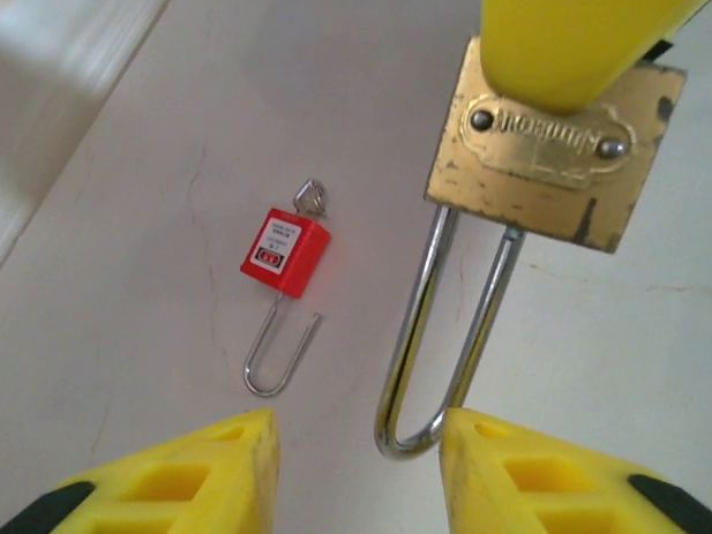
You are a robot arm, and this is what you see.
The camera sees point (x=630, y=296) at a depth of 19cm.
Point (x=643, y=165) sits 6cm from the camera.
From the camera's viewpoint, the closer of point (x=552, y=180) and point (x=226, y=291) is point (x=552, y=180).
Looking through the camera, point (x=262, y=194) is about 32cm away.
